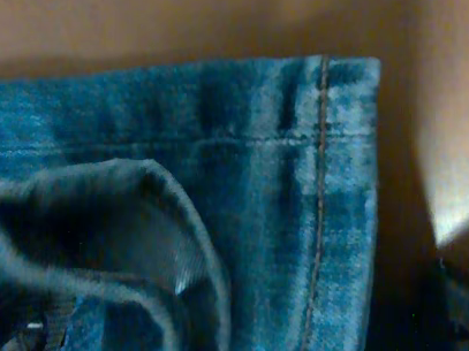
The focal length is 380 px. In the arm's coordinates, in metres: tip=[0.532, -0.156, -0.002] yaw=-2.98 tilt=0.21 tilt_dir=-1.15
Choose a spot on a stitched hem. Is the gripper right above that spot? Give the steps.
Stitched hem: at (320, 168)
Where the gripper would land: (247, 279)
Gap right in the image ≈ 0.017 m
Gap up in the image ≈ 0.032 m
Image right, in the arm's axes = (cos(yaw), sin(yaw)) = (cos(-2.98), sin(-2.98)) = (-0.987, -0.161)
Image up, in the arm's axes = (-sin(yaw), cos(yaw)) = (0.161, -0.987)
Move = gap right × image right + gap up × image up = 0.017 × (-0.987, -0.161) + 0.032 × (0.161, -0.987) = (-0.012, -0.034) m
Goal = tip + move = (0.532, -0.156) + (-0.012, -0.034) = (0.520, -0.190) m
Distance to move = √((-0.012)² + (-0.034)²) = 0.036 m
Lined up (within 0.02 m)? 0.036 ≥ 0.02, so no
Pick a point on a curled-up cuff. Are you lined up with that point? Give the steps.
Curled-up cuff: at (103, 226)
Where the gripper would land: (247, 279)
Gap right in the image ≈ -0.034 m
Gap up in the image ≈ 0.016 m
Image right, in the arm's axes = (cos(yaw), sin(yaw)) = (cos(-2.98), sin(-2.98)) = (-0.987, -0.161)
Image up, in the arm's axes = (-sin(yaw), cos(yaw)) = (0.161, -0.987)
Move = gap right × image right + gap up × image up = -0.034 × (-0.987, -0.161) + 0.016 × (0.161, -0.987) = (0.036, -0.010) m
Goal = tip + move = (0.532, -0.156) + (0.036, -0.010) = (0.568, -0.166) m
Distance to move = √(0.036² + (-0.010)²) = 0.037 m
Lined up (within 0.02 m)? 0.037 ≥ 0.02, so no
